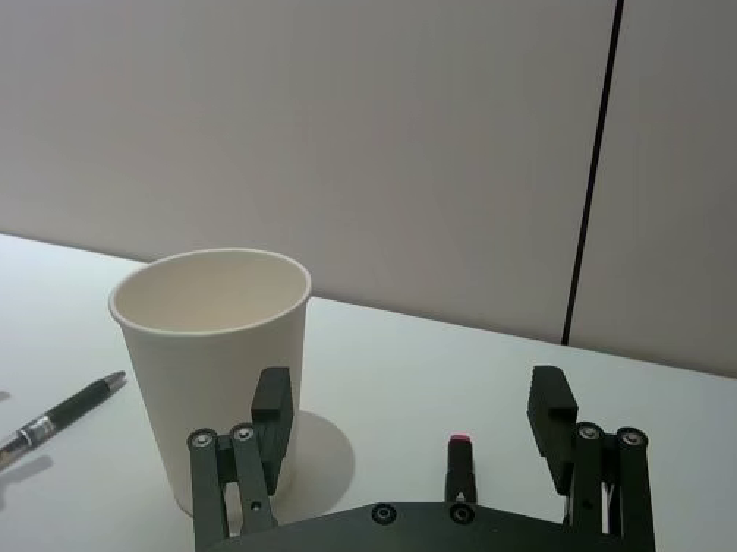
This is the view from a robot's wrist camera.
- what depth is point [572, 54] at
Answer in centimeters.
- Close to 35.9 centimeters.
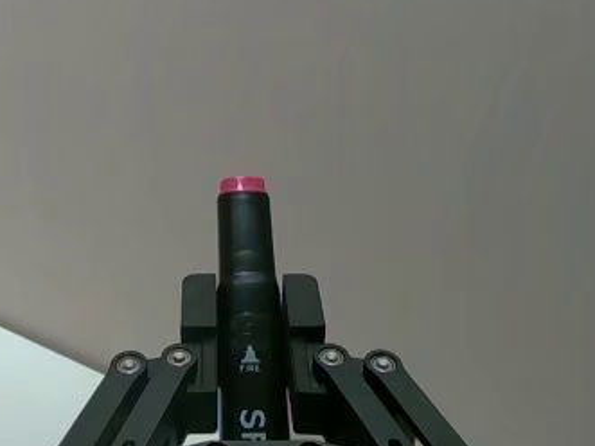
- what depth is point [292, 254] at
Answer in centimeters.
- Close to 37.1 centimeters.
